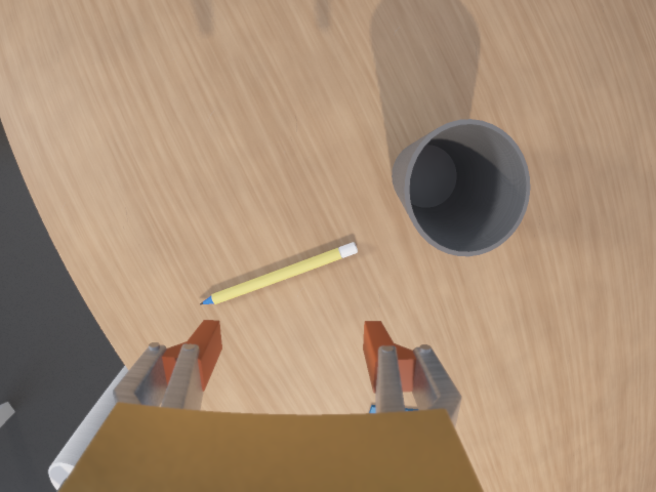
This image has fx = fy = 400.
distance from camera to the cup at 463,187 in cm? Reply in plain English.
Answer:
Roughly 30.8 cm.
what's the real distance the cup at 463,187 to the pen at 282,274
(Unit: cm) Reply in plain English.
Answer:
Best guess: 16.5 cm.
Roughly how much farther back than the pen at 282,274 is the surface at 27,418 in cm? Reply in plain English.
Answer:
My estimate is 84.2 cm.
Find the distance between the surface at 315,34 and the camera. (Unit: cm) Reply in plain English.
Answer:
Roughly 29.2 cm from the viewpoint.
How far back from the lens is the surface at 567,331 in cm? Reply in plain English.
Answer:
Approximately 36.9 cm.
Tell me the distance from the viewpoint to the surface at 299,360. (Unit: cm) Reply in plain English.
Answer:
Roughly 36.1 cm.
How far from the camera would you say the surface at 85,268 is in cm? Reply in plain English.
Answer:
Approximately 33.1 cm.
please estimate depth for the surface at 607,188
(Unit: cm) Reply in plain English.
Answer:
The camera is 33.2 cm from the surface at 607,188.
